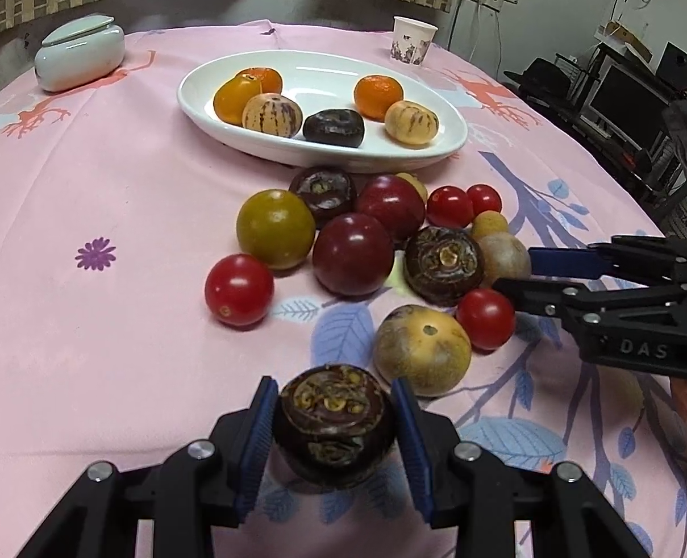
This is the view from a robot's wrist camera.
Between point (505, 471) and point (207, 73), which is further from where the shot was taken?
Point (207, 73)
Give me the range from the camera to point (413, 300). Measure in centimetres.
18.1 cm
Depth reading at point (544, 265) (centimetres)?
19.6 cm
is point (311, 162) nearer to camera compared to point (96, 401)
No
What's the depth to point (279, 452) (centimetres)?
10.6 cm
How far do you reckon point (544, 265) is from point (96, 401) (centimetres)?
25.2 cm
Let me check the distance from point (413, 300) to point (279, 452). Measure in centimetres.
10.6 cm
